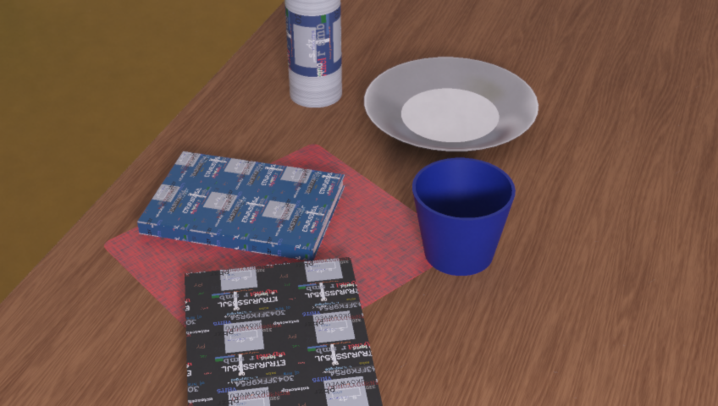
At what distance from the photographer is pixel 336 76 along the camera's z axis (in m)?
1.161

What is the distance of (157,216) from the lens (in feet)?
3.260

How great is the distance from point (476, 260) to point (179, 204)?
29.3 centimetres

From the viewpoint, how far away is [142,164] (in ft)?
3.565

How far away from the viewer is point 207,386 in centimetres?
82.3

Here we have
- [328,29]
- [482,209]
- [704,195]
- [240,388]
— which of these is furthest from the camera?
[328,29]

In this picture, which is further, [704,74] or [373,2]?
[373,2]

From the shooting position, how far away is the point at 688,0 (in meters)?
1.371

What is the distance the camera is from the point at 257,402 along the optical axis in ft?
2.660

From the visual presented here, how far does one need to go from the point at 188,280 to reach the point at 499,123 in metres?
0.402

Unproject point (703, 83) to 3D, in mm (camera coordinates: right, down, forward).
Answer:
(400, -139, 1208)

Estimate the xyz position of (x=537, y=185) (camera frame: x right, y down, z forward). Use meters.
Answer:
(0.181, -0.018, 1.055)

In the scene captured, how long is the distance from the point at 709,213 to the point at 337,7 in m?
0.437

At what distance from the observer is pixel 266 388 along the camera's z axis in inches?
32.35

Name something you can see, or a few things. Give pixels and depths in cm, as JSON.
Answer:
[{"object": "cup", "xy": [462, 199], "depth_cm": 97.8}, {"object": "book", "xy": [244, 205], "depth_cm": 100.7}]

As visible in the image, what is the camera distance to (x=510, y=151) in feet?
3.616

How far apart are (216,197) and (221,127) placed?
146mm

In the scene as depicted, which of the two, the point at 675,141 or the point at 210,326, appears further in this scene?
the point at 675,141
